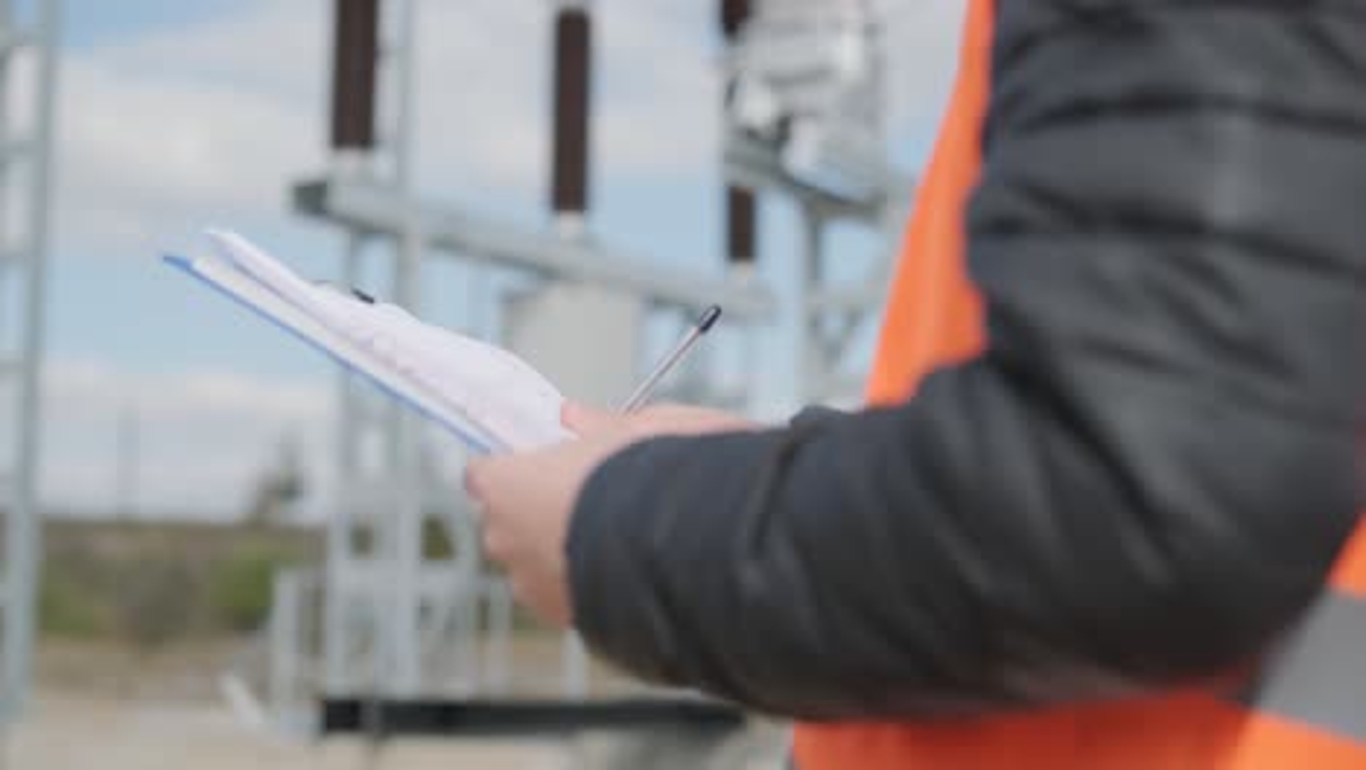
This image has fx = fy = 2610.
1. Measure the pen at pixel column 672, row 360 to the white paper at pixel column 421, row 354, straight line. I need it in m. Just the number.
0.18
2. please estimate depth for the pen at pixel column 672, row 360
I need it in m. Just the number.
1.65
